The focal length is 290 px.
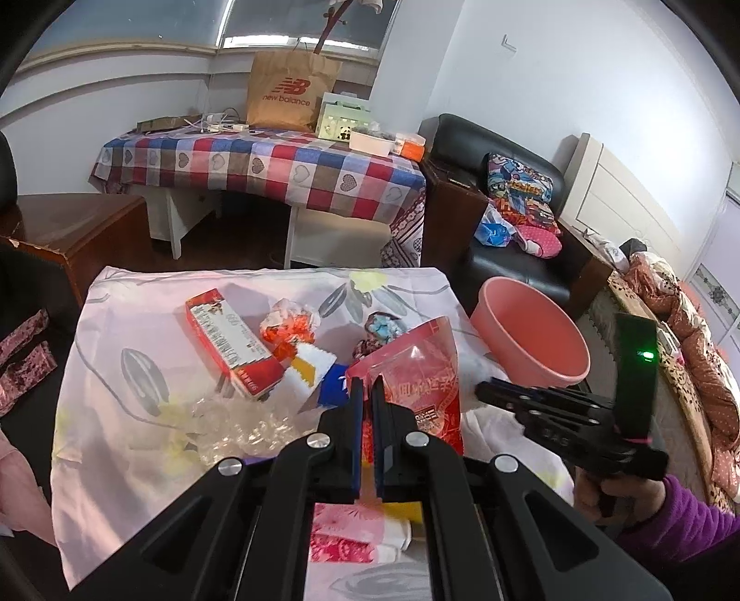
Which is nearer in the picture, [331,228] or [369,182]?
[369,182]

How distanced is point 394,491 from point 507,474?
3.1cm

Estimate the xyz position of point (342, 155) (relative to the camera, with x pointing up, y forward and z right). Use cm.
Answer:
(49.7, 79.0, -8.0)

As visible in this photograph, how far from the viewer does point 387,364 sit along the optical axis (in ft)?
0.50

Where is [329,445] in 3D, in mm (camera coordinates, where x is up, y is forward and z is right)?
(-39, 77, -11)

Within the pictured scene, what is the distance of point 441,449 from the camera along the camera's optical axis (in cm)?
7.4

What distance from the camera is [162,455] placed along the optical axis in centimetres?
16.4

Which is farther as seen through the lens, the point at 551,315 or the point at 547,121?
the point at 547,121

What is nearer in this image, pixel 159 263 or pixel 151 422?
pixel 151 422

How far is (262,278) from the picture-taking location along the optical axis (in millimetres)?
322

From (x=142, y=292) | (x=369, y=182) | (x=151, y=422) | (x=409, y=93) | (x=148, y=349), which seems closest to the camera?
(x=151, y=422)

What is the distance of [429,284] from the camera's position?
0.41 meters

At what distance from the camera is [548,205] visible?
1.20 m

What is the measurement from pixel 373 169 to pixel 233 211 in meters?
0.96

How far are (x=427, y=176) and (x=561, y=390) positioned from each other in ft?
2.83

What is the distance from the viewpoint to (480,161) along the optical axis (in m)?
1.15

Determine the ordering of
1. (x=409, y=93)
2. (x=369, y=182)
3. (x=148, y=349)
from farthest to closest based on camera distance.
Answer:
(x=409, y=93)
(x=369, y=182)
(x=148, y=349)

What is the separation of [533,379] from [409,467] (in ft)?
1.05

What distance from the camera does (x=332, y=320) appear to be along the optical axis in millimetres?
325

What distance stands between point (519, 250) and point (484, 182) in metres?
0.39

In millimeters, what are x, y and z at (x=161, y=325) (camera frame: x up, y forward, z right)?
(-12, 249, -223)

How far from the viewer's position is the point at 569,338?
419mm

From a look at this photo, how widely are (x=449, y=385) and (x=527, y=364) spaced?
0.21 m
